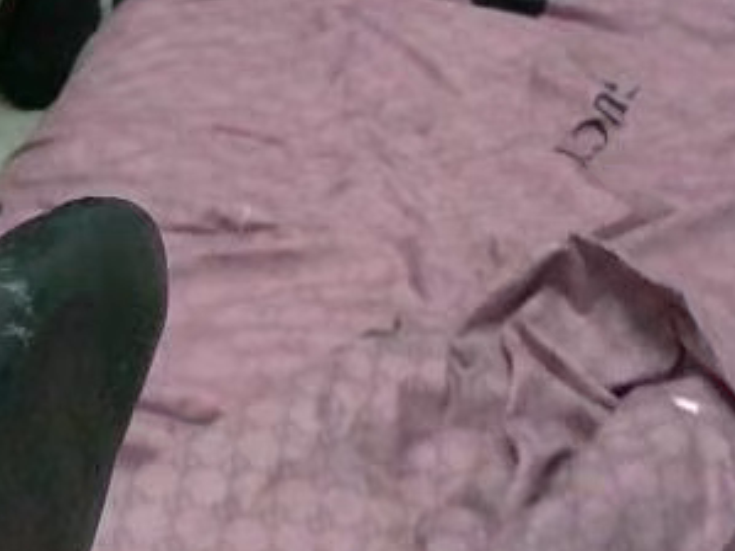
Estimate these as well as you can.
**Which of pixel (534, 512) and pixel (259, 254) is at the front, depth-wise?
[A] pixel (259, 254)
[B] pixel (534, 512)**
B

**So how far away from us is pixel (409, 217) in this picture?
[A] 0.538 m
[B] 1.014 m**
A

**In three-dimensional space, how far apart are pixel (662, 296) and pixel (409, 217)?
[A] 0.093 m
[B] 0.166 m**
B

